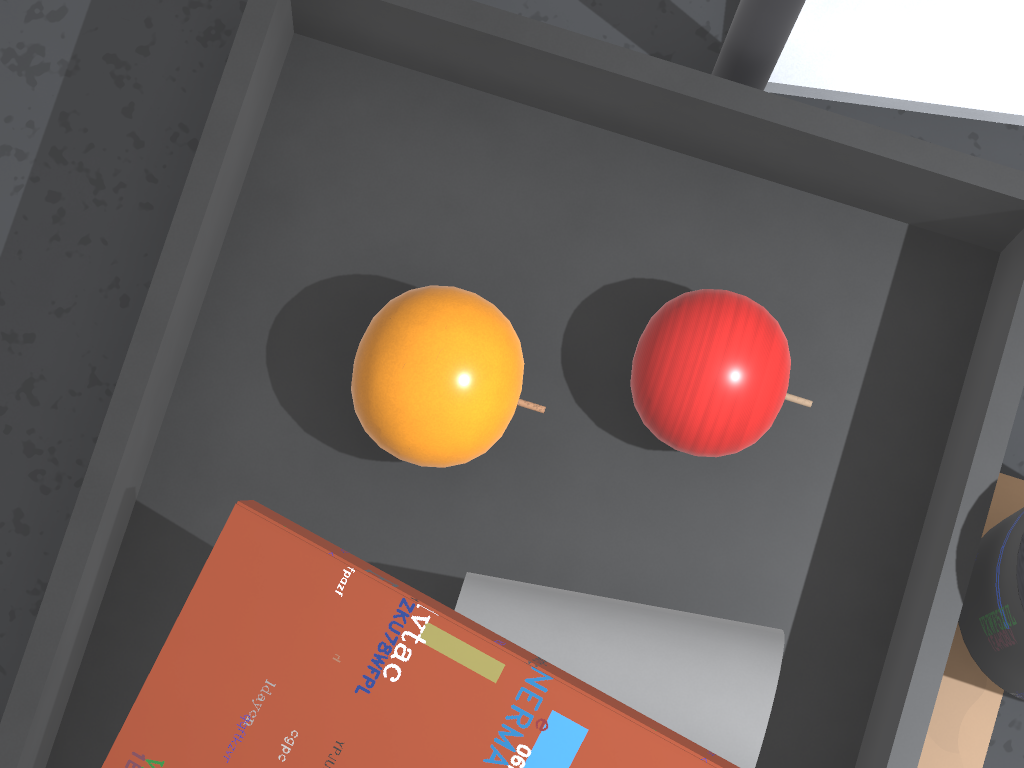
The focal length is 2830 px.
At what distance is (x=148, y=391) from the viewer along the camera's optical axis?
981 mm

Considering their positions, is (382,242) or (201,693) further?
(382,242)

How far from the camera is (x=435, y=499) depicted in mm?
1042

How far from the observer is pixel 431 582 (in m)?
1.036

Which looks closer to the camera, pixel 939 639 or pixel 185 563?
pixel 939 639

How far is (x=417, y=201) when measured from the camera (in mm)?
1062

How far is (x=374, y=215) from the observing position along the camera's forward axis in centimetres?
106.0

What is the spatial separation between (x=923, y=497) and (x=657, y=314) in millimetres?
125

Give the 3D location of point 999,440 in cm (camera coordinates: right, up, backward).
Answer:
(16.9, -2.0, -98.1)

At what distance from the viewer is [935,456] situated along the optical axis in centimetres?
105.3

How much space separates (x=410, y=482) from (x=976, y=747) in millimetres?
229

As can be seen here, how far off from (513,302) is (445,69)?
0.298ft

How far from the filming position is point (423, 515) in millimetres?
1040

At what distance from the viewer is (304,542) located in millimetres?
943

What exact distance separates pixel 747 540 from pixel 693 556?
0.021 m

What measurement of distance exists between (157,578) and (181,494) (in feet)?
0.105

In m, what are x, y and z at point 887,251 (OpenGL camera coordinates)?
(0.142, 0.050, -1.066)

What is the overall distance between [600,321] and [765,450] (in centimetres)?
7.8

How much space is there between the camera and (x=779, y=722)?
40.64 inches

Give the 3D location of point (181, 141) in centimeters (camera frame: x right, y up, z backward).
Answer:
(-12.5, 9.1, -106.5)
